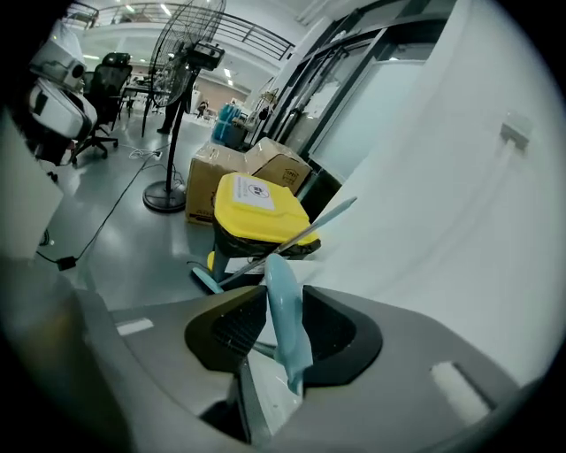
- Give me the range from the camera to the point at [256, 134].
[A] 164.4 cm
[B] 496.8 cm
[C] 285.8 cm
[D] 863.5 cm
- [C] 285.8 cm
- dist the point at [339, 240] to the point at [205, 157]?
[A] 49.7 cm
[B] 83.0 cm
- [B] 83.0 cm
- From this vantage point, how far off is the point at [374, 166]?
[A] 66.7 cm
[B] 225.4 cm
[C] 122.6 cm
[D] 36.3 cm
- [D] 36.3 cm
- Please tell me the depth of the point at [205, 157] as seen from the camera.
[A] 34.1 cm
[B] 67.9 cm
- [B] 67.9 cm
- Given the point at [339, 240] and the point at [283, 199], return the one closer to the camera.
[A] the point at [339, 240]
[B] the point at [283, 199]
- [A] the point at [339, 240]
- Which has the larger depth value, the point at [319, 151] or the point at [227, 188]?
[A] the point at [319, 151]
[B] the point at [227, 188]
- [A] the point at [319, 151]
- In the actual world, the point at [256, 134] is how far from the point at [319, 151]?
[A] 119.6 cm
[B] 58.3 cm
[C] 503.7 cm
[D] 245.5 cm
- [D] 245.5 cm
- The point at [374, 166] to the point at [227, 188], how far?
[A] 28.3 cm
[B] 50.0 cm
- [B] 50.0 cm
